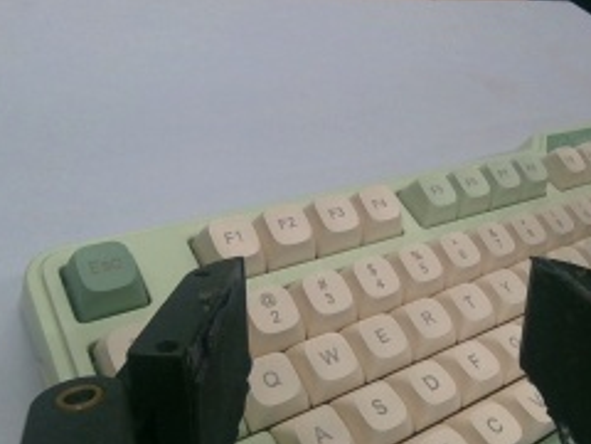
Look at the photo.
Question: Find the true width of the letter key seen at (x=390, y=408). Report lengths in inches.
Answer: 0.7 inches.

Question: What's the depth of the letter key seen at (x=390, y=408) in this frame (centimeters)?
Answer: 14.3 centimeters.

